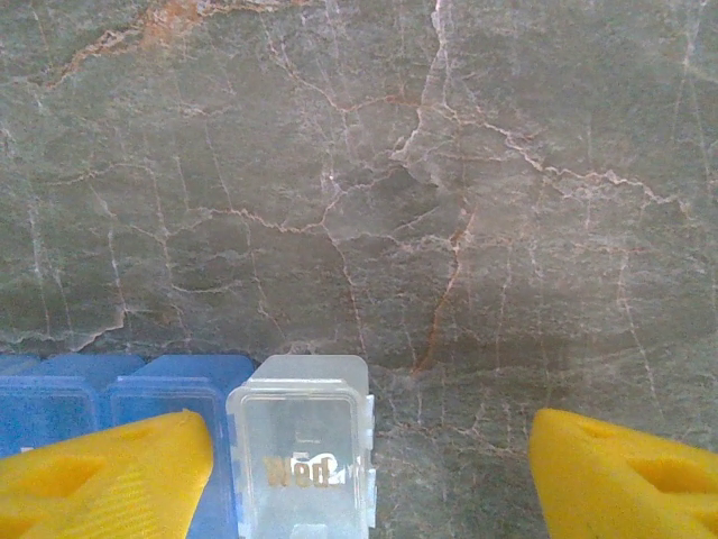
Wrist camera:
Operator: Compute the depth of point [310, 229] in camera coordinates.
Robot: 10.6 cm
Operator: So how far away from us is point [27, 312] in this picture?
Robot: 11.6 cm
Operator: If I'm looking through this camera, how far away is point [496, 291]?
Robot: 10.5 cm
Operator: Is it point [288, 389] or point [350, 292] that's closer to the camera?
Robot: point [288, 389]
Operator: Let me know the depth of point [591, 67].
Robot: 9.5 cm
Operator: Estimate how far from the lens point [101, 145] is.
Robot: 10.7 cm
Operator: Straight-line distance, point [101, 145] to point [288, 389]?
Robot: 7.6 cm
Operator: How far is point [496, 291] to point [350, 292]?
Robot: 3.5 cm
